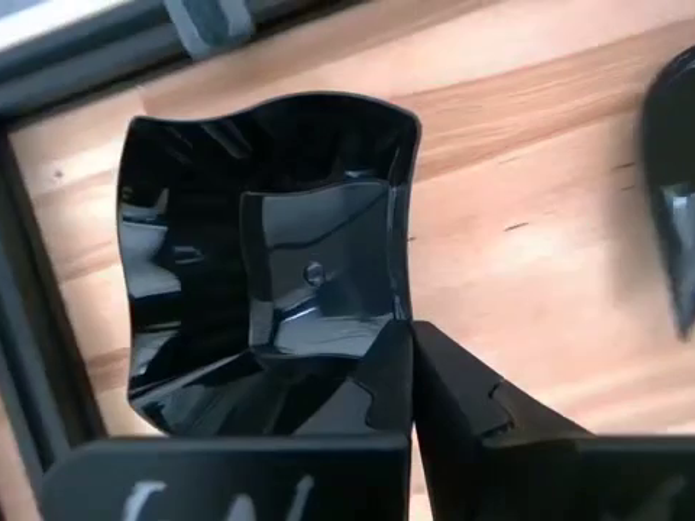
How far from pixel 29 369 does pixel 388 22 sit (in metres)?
0.178

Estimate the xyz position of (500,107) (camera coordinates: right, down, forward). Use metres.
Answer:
(0.054, -0.054, 0.163)

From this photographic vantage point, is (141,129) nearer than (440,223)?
Yes

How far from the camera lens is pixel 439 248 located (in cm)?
16.7

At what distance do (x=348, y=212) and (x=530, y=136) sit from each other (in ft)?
0.230

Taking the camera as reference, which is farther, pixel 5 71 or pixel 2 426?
pixel 2 426

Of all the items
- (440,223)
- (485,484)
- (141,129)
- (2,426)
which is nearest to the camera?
(485,484)

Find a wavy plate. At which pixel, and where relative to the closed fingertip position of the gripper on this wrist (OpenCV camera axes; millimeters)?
(265, 261), offset (-43, -20, 52)

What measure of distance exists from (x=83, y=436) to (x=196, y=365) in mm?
61

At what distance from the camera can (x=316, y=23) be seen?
0.169 m

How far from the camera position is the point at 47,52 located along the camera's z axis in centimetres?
16.3

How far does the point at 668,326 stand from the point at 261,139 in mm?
152

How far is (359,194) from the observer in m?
0.153

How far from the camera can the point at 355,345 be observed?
152 millimetres

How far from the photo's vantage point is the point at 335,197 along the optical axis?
0.154m

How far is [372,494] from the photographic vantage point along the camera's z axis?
0.034 m

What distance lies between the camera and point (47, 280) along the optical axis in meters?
0.180

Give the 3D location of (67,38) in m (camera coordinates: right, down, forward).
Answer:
(-0.094, -0.075, 0.161)
